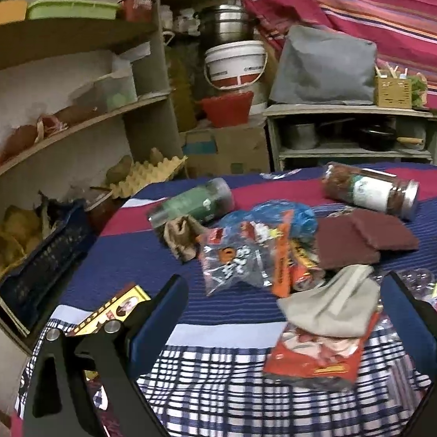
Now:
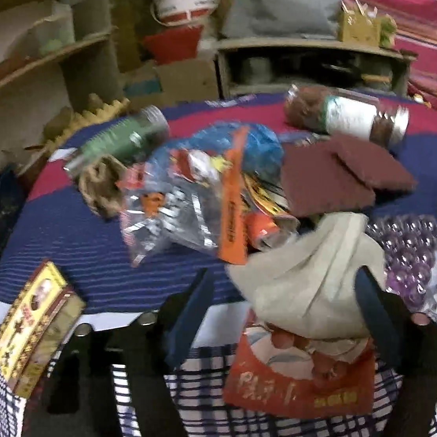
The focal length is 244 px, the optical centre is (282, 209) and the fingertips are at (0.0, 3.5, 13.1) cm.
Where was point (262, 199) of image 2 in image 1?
[302, 256]
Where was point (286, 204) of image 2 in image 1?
[318, 260]
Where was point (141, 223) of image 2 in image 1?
[218, 267]
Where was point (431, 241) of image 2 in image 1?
[422, 287]
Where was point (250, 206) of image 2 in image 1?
[293, 261]
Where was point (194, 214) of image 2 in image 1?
[257, 264]
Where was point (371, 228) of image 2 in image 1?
[374, 276]
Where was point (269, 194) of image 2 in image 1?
[307, 253]
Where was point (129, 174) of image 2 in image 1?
[208, 234]
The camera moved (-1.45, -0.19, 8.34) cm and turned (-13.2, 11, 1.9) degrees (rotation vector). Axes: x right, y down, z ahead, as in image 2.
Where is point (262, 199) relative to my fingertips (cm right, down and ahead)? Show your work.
Same point in image 1: (302, 256)
Lens distortion: small
With the camera's turn undone = (302, 256) rotated by (13.2, -11, -1.9) degrees = (255, 199)
Disparity in x = 255 - 262 = -7 px, too small to triangulate
Estimated depth: about 17.7 cm
Right of the camera = (x - centre x) * depth / focal length = (262 - 282) * 17.7 / 244 = -1.5 cm
Down from the camera = (y - centre y) * depth / focal length = (199 - 209) * 17.7 / 244 = -0.7 cm
From the fingertips = (right, down, depth) - fingertips = (-1.5, -0.7, 17.7) - (0.0, 3.5, 13.1) = (-1.5, -4.2, 4.6) cm
Between the fingers? no
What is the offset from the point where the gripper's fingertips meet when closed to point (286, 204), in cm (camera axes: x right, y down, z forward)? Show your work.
Same point in image 1: (318, 260)
Lens distortion: too large to triangulate
Estimated depth: about 17.4 cm
Right of the camera = (x - centre x) * depth / focal length = (286 - 282) * 17.4 / 244 = 0.3 cm
Down from the camera = (y - centre y) * depth / focal length = (204 - 209) * 17.4 / 244 = -0.4 cm
From the fingertips = (right, down, depth) - fingertips = (0.3, -0.4, 17.4) - (0.0, 3.5, 13.1) = (0.3, -3.9, 4.3) cm
Between the fingers? no
